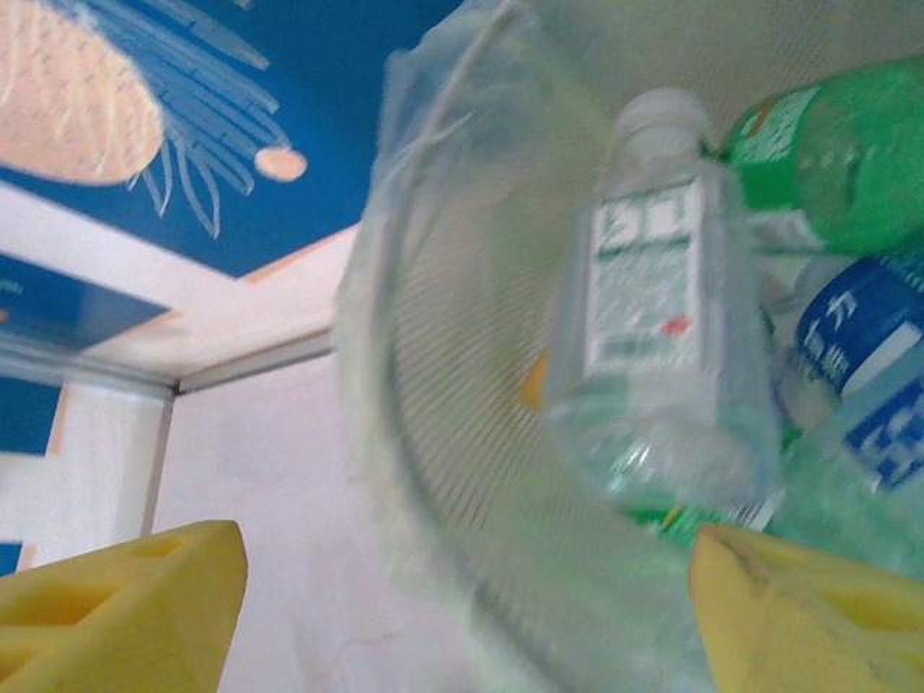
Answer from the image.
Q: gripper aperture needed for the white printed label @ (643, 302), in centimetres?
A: 2.9 cm
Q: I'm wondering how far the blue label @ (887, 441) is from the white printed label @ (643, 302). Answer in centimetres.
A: 6.5 cm
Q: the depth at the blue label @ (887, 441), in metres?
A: 0.132 m
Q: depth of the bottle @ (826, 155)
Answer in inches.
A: 6.8 in
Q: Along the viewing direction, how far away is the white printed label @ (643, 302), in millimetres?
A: 150 mm
